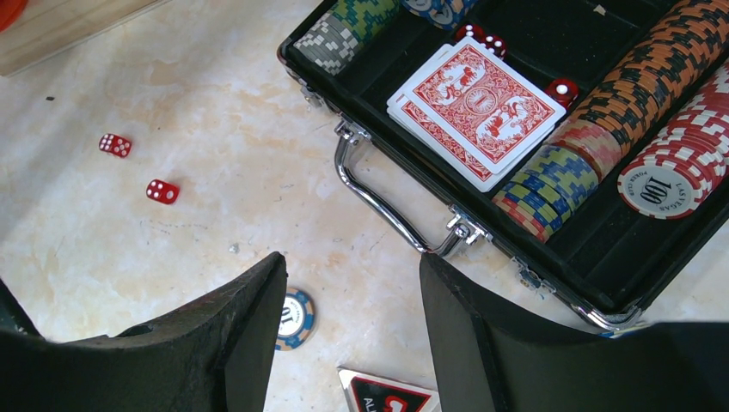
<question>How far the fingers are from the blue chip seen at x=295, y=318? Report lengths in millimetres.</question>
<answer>Close to 134 millimetres.</answer>
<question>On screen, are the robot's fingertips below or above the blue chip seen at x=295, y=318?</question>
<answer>In the image, the robot's fingertips are above the blue chip seen at x=295, y=318.</answer>
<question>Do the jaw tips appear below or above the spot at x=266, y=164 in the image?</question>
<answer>In the image, the jaw tips are below the spot at x=266, y=164.</answer>
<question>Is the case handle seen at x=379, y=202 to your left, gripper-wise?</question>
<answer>No.</answer>
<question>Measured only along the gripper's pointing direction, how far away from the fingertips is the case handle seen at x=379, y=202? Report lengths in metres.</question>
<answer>Around 0.095 metres forward.</answer>
